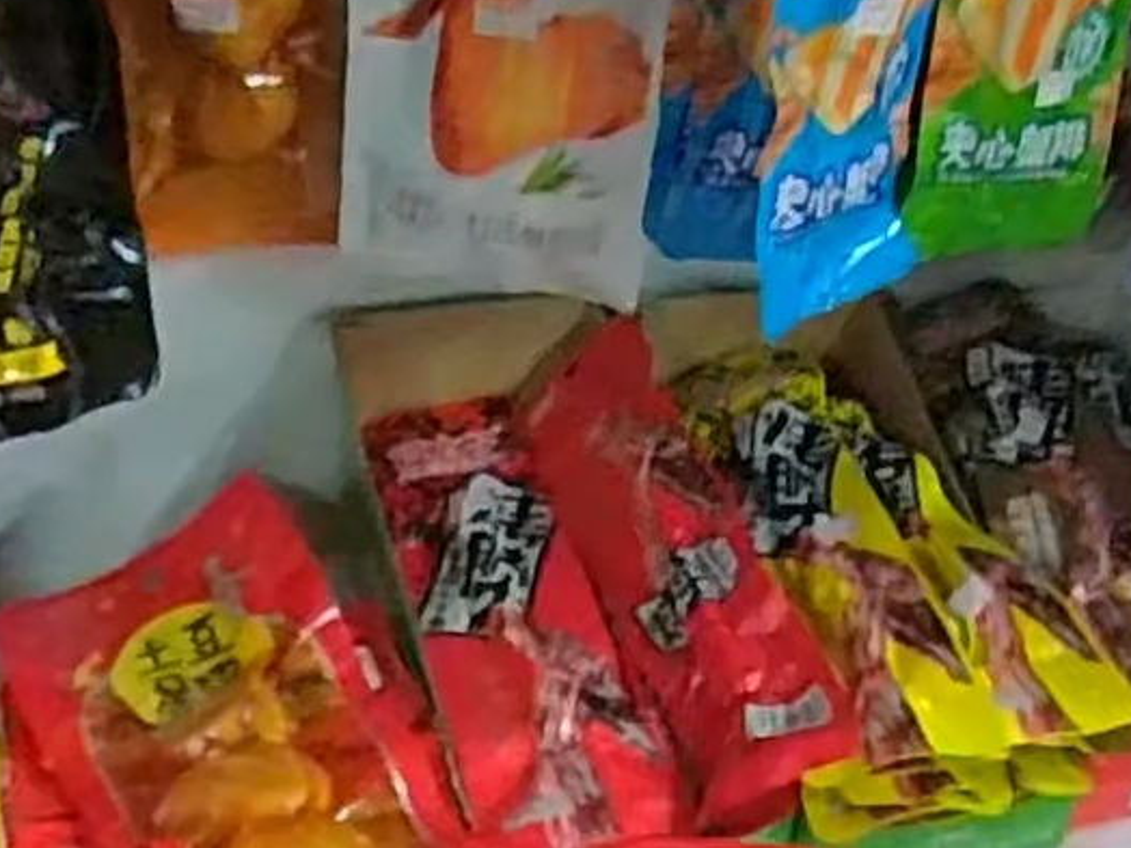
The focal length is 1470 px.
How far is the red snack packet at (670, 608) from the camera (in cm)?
59.7
